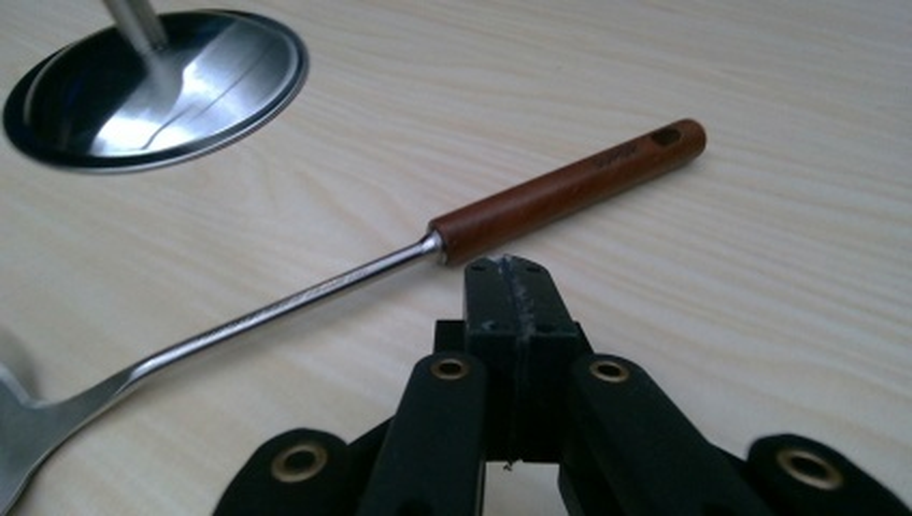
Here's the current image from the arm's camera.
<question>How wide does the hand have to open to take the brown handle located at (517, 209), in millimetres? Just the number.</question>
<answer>17</answer>
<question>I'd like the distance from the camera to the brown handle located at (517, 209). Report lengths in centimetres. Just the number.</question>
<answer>16.8</answer>
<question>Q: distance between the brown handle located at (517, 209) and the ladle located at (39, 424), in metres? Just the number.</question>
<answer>0.163</answer>
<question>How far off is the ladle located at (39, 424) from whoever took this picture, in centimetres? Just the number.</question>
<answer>13.7</answer>
